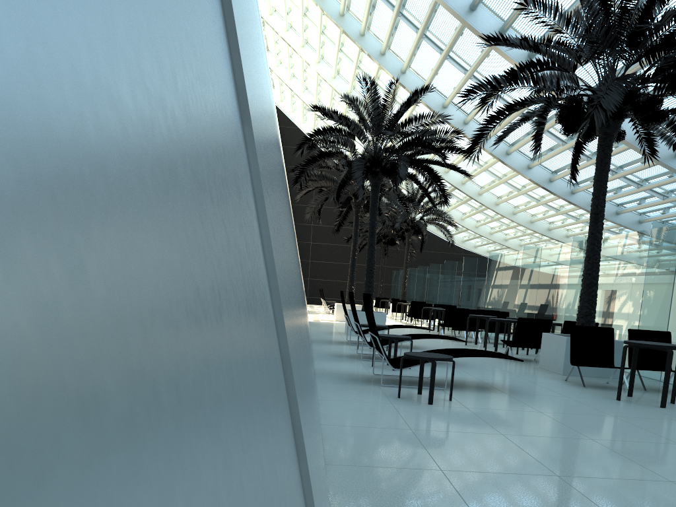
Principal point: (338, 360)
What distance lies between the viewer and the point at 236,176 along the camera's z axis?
0.87 meters

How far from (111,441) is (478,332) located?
15168 mm

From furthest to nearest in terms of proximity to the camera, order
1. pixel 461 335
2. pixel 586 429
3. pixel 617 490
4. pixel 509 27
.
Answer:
pixel 461 335, pixel 509 27, pixel 586 429, pixel 617 490

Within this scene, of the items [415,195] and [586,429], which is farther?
[415,195]

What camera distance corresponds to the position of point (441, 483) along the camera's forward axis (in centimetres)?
366

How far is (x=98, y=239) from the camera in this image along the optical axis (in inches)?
8.7

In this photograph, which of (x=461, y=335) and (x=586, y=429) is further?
(x=461, y=335)

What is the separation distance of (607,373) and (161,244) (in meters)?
10.5

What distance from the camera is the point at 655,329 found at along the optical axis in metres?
9.70

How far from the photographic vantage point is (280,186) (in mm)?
3647

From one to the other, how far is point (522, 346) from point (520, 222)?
18.0m

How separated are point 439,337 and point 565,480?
254 inches

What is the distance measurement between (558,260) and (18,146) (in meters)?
15.1

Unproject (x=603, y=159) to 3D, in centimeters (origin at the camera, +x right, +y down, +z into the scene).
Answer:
(453, -344, 983)

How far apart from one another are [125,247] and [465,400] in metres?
6.65

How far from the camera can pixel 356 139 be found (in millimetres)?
32484

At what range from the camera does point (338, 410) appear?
5.67m

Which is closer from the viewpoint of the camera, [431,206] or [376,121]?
[376,121]

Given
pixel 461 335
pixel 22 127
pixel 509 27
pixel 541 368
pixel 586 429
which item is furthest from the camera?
pixel 461 335

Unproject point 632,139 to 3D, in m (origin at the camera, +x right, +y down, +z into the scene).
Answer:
(7.84, -5.88, 15.31)

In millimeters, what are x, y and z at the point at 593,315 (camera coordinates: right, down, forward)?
(4466, -783, 10074)

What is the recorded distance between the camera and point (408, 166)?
1512 centimetres

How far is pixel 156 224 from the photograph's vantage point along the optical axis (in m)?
0.32
